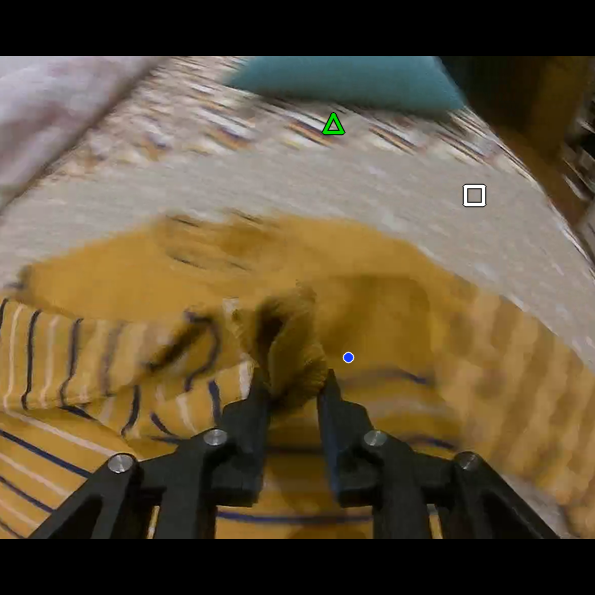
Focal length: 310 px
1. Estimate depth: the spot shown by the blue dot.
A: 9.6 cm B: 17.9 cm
B
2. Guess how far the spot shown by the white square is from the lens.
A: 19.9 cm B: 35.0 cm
B
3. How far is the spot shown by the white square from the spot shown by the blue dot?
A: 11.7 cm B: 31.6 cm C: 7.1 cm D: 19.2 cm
B
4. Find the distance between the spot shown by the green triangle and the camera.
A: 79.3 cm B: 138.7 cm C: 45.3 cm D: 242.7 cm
C
